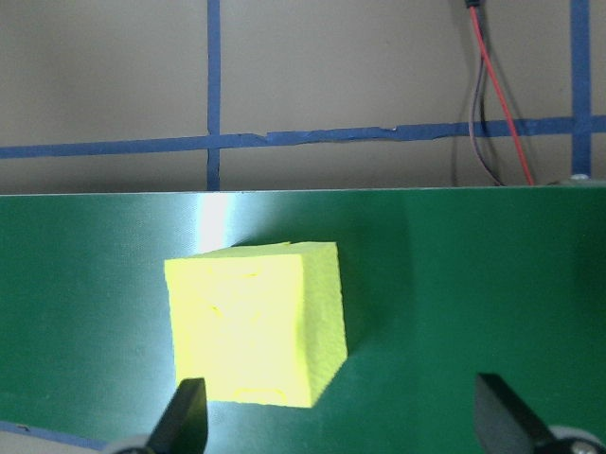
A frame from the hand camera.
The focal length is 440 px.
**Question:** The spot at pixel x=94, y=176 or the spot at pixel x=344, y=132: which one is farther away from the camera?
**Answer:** spot at pixel x=94, y=176

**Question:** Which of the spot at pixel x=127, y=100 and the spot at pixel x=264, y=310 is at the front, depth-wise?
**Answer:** spot at pixel x=264, y=310

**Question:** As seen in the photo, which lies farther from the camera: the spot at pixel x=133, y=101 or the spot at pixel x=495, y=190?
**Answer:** spot at pixel x=133, y=101

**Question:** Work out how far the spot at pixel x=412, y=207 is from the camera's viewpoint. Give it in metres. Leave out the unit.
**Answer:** 0.212

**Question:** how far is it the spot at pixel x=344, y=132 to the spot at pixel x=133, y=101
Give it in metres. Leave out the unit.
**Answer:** 0.169

